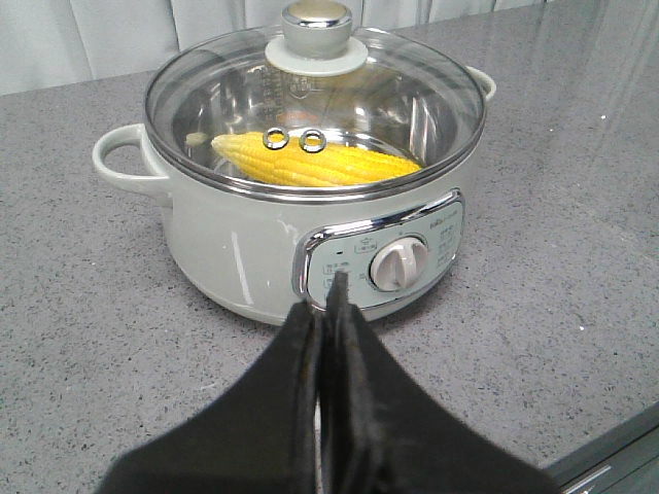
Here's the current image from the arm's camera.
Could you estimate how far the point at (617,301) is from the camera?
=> Approx. 399 millimetres
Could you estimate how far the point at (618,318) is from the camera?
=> Approx. 386 millimetres
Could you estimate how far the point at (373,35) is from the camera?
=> Approx. 429 millimetres
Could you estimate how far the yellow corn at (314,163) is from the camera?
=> Approx. 376 millimetres
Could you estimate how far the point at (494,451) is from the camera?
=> Approx. 63 millimetres
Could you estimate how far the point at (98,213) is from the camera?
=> Approx. 470 millimetres
